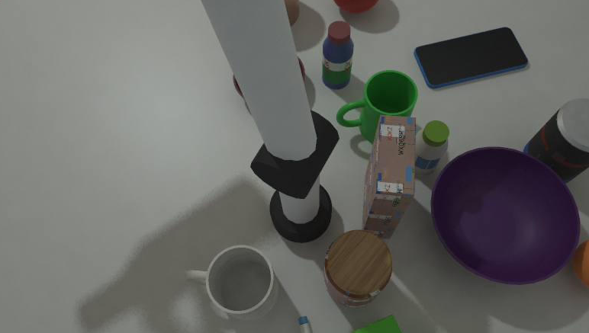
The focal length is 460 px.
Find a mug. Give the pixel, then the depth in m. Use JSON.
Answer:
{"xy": [239, 282], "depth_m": 0.588}

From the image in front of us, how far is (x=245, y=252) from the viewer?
1.819ft

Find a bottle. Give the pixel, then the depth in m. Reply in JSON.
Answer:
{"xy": [430, 147], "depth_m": 0.570}

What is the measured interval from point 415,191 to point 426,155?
0.070 metres

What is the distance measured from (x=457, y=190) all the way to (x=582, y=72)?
0.957 ft

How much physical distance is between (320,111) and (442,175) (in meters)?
0.205

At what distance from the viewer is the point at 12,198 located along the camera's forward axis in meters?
0.654

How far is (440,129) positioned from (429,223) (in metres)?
0.131

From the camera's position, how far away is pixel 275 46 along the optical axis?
0.945ft

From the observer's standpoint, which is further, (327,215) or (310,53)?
(310,53)

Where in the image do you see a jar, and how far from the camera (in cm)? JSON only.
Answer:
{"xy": [357, 268], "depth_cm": 48.7}

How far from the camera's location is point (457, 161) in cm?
59.0

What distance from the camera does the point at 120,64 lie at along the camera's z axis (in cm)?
74.0

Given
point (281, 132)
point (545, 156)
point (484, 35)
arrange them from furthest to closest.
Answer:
point (484, 35), point (545, 156), point (281, 132)

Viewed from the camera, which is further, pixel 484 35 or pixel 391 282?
pixel 484 35

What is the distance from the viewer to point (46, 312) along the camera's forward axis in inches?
23.13

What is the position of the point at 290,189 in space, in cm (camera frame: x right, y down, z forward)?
(-0.4, 2.2, 43.9)

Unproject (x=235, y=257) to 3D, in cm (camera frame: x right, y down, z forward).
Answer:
(-7.3, 11.4, 57.0)

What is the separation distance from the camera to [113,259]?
24.08 inches

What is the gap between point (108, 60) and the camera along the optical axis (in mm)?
744
